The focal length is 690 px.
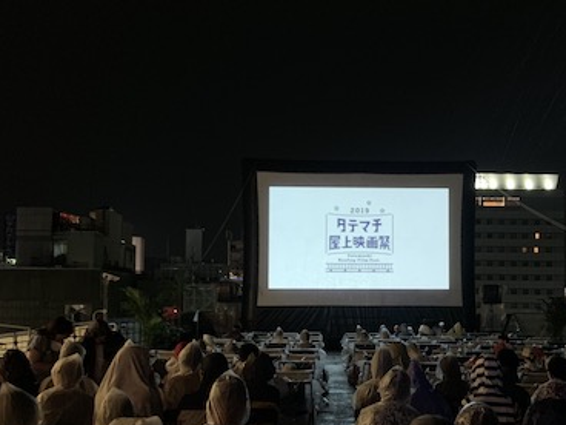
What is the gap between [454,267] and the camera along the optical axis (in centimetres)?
1435

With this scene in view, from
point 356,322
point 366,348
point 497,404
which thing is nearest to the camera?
point 497,404

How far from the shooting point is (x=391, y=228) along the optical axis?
14.2 m

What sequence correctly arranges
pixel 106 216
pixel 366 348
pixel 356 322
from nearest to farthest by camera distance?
pixel 366 348
pixel 356 322
pixel 106 216

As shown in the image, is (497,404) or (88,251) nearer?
(497,404)

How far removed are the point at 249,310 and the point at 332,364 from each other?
259 centimetres

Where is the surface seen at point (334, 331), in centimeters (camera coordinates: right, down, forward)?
(127, 296, 1696)

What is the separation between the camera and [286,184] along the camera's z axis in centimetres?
1464

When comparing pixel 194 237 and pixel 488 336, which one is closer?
pixel 488 336

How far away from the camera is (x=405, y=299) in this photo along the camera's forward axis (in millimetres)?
14269

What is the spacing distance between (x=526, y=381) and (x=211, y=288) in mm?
22754

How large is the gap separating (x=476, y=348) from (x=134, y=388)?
642 cm

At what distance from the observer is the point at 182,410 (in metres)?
4.66

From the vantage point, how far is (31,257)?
1895 inches

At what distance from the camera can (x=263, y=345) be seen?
10.1m

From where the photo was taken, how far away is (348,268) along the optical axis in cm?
1401

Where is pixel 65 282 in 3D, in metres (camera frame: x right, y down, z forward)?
(-10.92, 3.59, 36.13)

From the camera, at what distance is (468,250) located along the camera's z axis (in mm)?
14718

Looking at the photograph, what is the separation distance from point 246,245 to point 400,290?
12.0 ft

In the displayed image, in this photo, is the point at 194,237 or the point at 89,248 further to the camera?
the point at 194,237

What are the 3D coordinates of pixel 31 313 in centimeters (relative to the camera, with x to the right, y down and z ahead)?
(-1285, 524, 3683)

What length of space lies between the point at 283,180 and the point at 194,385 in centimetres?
957

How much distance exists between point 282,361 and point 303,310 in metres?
8.54
